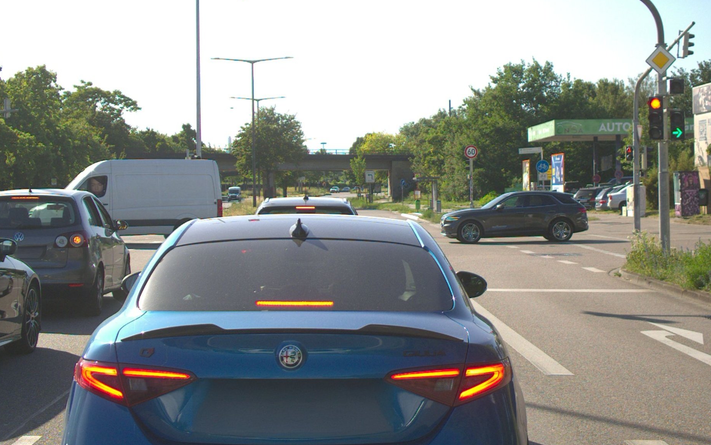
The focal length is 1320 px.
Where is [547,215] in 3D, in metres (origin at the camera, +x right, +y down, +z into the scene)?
(6.05, -0.22, 41.50)

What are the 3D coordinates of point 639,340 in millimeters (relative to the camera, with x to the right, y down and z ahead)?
(3082, 1272, 14309)

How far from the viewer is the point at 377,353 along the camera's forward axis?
15.0 ft

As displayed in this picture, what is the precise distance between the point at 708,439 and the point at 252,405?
4.81 meters

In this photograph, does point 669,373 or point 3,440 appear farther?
point 669,373

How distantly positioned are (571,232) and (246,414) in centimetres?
3780

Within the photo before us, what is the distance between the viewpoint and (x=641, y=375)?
37.4 ft

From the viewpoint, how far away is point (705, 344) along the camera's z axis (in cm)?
1390

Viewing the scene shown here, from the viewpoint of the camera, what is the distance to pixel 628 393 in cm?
1035

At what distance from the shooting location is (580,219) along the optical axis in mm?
41559

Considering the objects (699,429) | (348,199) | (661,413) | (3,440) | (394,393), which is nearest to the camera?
(394,393)

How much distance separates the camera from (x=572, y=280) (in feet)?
77.4

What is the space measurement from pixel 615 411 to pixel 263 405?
5.43 metres

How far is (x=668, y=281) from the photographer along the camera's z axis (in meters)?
21.8

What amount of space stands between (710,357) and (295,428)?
8.97 meters

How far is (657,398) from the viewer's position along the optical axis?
10.2m

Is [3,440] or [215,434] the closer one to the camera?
[215,434]

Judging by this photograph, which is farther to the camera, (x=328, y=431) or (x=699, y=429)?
(x=699, y=429)

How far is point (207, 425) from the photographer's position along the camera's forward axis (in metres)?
4.59

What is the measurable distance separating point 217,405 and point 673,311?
46.5ft

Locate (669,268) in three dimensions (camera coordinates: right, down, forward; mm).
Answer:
(5388, 772, 22605)

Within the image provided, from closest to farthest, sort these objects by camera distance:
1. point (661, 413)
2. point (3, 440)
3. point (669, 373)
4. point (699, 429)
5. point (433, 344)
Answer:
point (433, 344) → point (3, 440) → point (699, 429) → point (661, 413) → point (669, 373)

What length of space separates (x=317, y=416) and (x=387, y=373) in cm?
31
